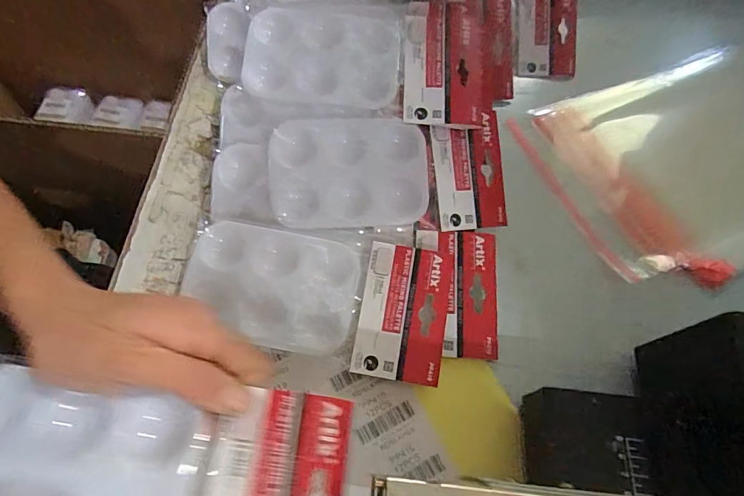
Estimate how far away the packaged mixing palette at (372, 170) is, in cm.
34.6
